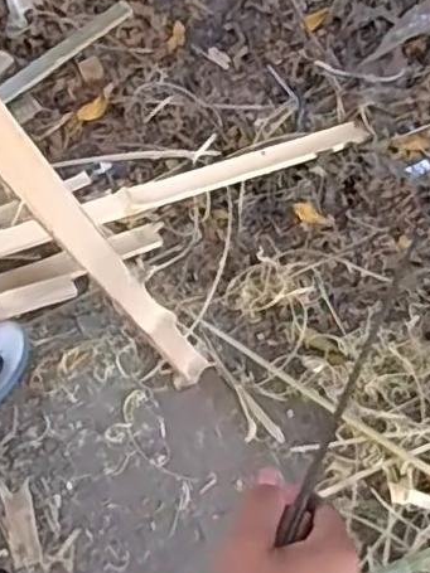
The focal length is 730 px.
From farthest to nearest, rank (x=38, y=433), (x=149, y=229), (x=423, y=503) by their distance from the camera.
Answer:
(x=149, y=229) → (x=38, y=433) → (x=423, y=503)

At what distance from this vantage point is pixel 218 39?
101.1cm

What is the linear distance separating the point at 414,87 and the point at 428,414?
396mm

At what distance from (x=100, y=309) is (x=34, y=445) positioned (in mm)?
172

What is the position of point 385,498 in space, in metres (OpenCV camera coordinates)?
(0.181, 0.224, 0.760)

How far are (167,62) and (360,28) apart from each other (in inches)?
10.24

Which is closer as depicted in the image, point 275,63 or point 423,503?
point 423,503

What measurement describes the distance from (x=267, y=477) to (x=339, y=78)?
607 millimetres

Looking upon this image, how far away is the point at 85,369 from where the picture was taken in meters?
0.848

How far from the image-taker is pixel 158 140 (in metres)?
0.934

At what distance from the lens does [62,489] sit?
2.595 feet

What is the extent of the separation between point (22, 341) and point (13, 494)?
6.56 inches

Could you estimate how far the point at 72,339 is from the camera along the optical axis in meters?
0.862

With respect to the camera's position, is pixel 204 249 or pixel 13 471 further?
pixel 204 249

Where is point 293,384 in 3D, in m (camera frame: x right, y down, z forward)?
(0.088, 0.109, 0.805)

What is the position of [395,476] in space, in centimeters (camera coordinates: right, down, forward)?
(19.2, 20.3, 76.4)

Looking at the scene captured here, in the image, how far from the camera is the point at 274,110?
0.939m

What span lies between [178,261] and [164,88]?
0.231m

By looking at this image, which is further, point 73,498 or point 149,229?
point 149,229

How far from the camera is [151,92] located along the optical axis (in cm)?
94.4

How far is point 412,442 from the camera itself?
2.520ft

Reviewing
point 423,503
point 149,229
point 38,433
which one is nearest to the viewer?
point 423,503

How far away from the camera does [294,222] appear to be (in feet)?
2.888
